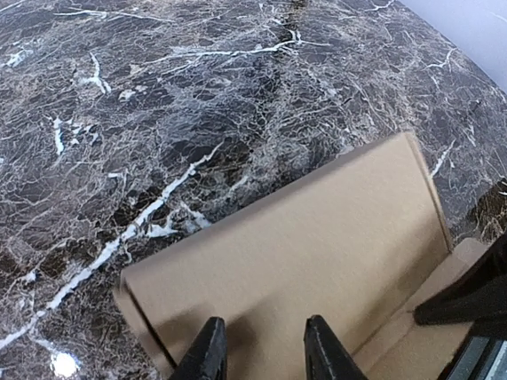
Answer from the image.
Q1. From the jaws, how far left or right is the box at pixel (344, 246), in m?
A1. Right 0.039 meters.

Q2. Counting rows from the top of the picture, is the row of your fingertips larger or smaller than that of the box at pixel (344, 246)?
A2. Larger.

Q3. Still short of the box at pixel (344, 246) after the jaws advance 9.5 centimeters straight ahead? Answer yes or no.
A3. No.

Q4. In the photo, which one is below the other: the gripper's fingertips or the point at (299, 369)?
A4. The point at (299, 369).

